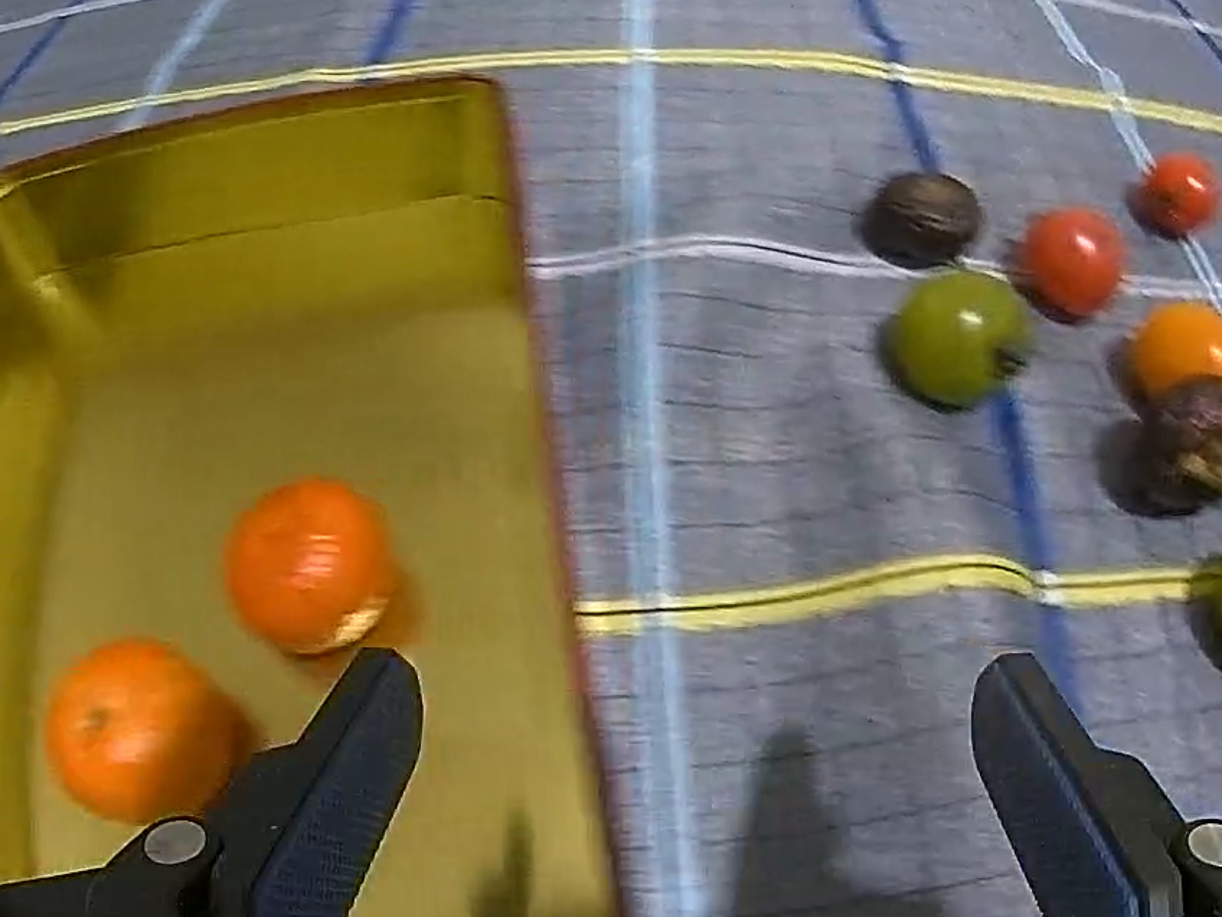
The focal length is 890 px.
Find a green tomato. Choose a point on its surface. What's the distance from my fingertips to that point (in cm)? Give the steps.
Where the fingertips would meet: at (689, 653), depth ≈ 13.1 cm
Green tomato: at (957, 342), depth ≈ 21.5 cm
Forward = object depth − fingertip depth = 21.5 − 13.1 = 8.4 cm
Right of the fingertips ≈ 6.7 cm
Down from the fingertips ≈ -5.5 cm
Total distance = √(forward² + right² + down²) = √(8.4² + 6.7² + (-5.5)²) = 12.1 cm
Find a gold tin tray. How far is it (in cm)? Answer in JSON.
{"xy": [164, 323], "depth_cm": 23.4}
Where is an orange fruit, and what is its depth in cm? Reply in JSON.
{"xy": [309, 557], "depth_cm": 16.6}
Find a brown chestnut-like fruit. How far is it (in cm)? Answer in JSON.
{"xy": [924, 218], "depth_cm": 25.2}
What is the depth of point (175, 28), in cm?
33.4
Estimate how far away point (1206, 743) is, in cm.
18.3
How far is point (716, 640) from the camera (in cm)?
19.4
